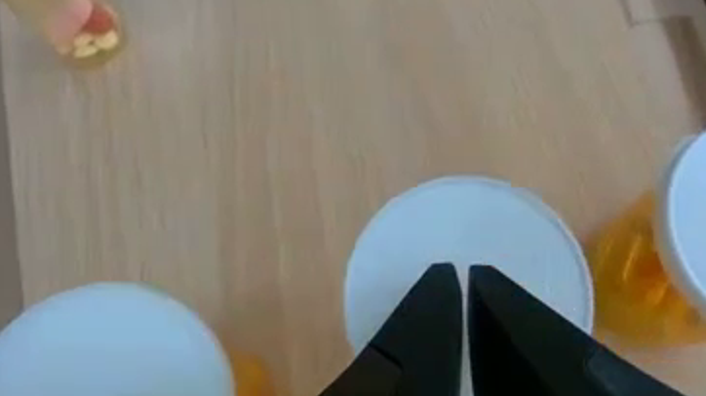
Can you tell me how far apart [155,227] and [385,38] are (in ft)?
0.298

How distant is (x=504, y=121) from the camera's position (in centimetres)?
19.2

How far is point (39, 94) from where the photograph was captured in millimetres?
201

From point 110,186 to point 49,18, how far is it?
4.9 cm

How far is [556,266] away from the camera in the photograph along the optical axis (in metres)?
0.113

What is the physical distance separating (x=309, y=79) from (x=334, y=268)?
0.197ft

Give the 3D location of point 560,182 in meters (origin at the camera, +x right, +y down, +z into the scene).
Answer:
(0.063, -0.005, 0.186)

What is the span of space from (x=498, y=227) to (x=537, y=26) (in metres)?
0.110

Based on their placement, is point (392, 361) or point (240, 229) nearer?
point (392, 361)

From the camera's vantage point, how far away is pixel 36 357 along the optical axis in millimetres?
113

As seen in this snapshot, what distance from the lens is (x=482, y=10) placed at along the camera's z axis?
0.204 metres

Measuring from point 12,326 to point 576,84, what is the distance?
16.3 cm

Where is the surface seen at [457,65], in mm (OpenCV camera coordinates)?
(33, -42, 199)

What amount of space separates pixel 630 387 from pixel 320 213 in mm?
130

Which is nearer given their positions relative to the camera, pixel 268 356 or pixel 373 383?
pixel 373 383

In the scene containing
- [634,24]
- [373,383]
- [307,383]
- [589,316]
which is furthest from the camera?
[634,24]

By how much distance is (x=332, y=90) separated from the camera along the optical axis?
0.198 m

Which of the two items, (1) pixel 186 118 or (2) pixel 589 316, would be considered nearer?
(2) pixel 589 316

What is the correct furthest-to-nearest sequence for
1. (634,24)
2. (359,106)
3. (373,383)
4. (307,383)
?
(634,24)
(359,106)
(307,383)
(373,383)

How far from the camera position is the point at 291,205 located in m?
0.188

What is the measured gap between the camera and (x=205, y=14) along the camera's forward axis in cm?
20.7

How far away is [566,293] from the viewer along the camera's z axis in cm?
11.2

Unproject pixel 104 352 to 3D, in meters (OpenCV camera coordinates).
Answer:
(-0.042, 0.026, 0.113)
